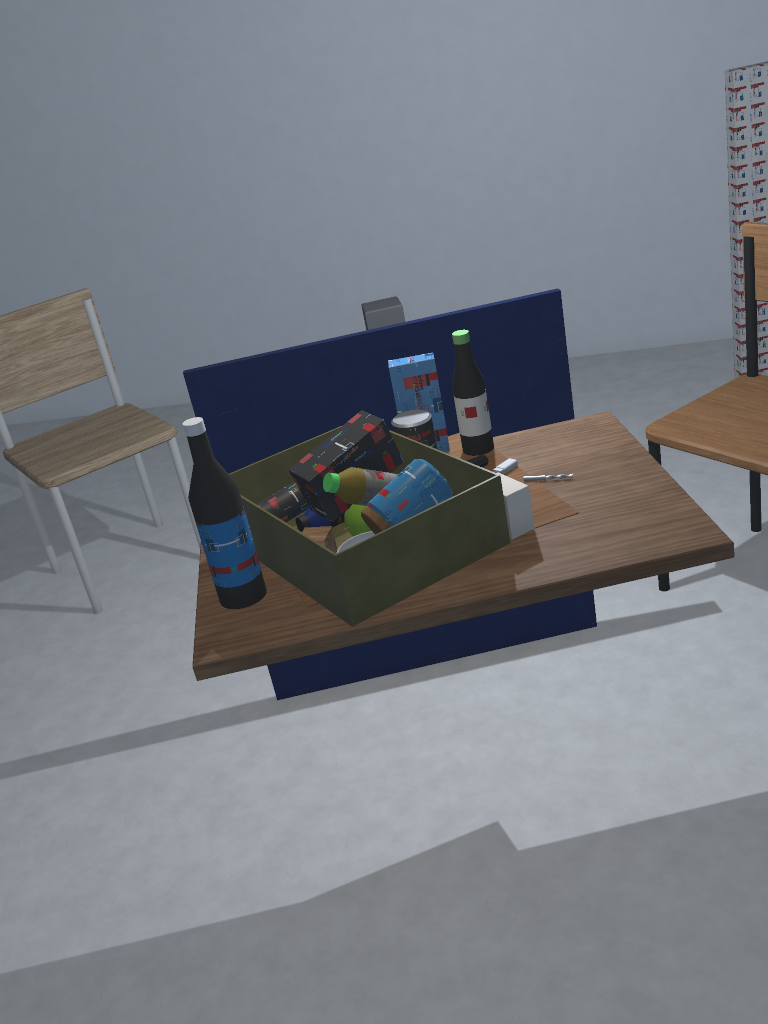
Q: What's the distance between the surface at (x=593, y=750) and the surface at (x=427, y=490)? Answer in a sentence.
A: As the crow flies, the surface at (x=593, y=750) to the surface at (x=427, y=490) is 93cm.
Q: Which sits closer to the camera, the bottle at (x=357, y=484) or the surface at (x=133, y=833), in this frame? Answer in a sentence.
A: Comparing how far the bottle at (x=357, y=484) and the surface at (x=133, y=833) are from the camera, the nearer is the bottle at (x=357, y=484).
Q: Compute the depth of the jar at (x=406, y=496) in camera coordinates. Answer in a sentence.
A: From the viewpoint of this photo, the jar at (x=406, y=496) is 155cm away.
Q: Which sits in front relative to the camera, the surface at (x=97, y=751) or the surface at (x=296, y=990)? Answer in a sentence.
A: Of the surface at (x=97, y=751) and the surface at (x=296, y=990), the lower depth value goes to the surface at (x=296, y=990).
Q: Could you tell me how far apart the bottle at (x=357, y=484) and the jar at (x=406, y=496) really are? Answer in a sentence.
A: As the crow flies, the bottle at (x=357, y=484) to the jar at (x=406, y=496) is 9cm.
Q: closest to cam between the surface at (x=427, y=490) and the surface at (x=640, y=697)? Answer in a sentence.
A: Of the two, the surface at (x=427, y=490) and the surface at (x=640, y=697), the one nearest the camera is the surface at (x=427, y=490).
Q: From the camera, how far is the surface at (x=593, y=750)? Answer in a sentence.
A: Looking through the camera, the surface at (x=593, y=750) is about 221cm away.
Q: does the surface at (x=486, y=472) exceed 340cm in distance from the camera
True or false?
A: false
